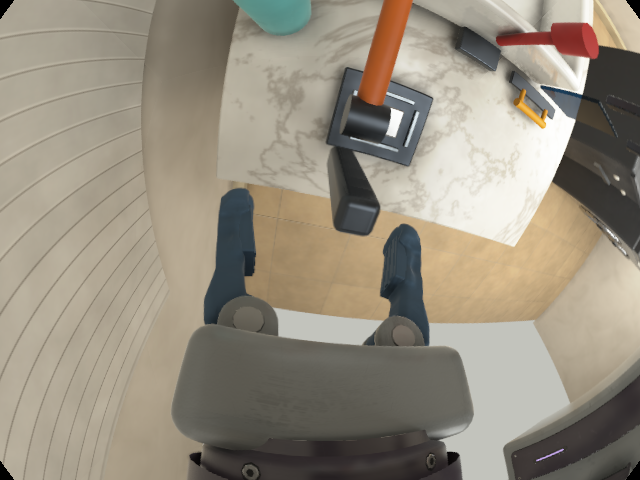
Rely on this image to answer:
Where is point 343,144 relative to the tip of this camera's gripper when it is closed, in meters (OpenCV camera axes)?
(0.038, -0.152, 0.251)

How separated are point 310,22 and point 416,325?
427 millimetres

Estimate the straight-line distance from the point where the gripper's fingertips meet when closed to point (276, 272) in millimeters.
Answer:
1726

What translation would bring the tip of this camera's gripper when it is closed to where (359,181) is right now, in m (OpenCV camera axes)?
(0.034, -0.043, 0.082)

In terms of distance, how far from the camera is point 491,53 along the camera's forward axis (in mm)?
242

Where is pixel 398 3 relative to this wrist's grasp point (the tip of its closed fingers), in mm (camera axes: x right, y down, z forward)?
(70, -207, 4)

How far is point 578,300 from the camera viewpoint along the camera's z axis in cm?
187.0

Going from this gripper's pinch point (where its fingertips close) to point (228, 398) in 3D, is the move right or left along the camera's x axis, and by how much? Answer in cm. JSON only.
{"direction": "left", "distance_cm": 1.9}

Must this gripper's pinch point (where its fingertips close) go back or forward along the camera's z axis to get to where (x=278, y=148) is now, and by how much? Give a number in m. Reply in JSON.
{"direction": "forward", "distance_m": 0.274}

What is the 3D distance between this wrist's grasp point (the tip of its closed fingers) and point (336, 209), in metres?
0.07

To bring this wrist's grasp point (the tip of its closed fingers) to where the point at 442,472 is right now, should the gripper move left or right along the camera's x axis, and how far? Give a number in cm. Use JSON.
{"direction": "right", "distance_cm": 1.9}

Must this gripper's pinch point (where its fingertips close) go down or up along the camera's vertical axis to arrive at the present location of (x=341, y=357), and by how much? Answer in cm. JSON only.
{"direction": "down", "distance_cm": 3.5}

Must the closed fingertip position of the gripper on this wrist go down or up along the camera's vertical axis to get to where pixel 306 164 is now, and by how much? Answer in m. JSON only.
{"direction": "up", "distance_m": 0.129}

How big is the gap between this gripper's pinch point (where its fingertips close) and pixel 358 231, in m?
0.07

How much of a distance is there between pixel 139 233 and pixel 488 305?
307.9 centimetres

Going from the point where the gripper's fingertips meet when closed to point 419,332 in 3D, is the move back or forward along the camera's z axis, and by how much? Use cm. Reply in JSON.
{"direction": "back", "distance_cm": 5.0}

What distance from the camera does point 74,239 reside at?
23.1 cm

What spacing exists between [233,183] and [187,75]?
81.4 centimetres

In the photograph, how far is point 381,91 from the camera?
18.4 centimetres

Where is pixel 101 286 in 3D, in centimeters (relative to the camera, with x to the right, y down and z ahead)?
(-42.8, 9.1, 31.1)
